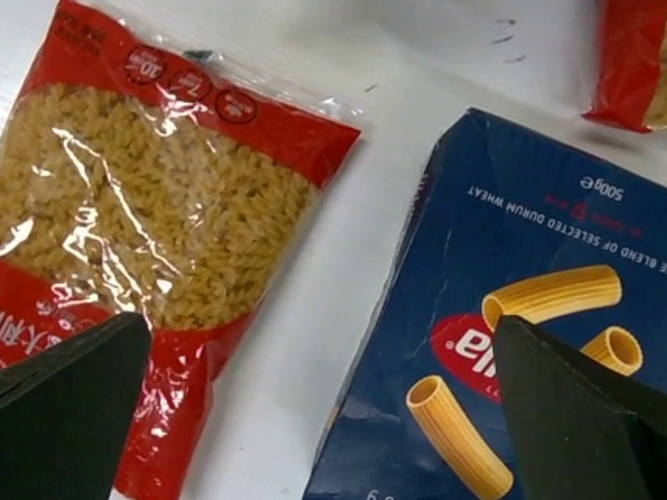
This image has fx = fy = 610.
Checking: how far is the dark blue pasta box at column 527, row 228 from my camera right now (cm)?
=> Approximately 26.8 centimeters
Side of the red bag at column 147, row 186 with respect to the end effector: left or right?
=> Left
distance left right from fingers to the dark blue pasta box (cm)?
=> Right 8.6 centimeters
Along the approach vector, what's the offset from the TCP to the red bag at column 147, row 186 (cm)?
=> Approximately 13.8 centimeters
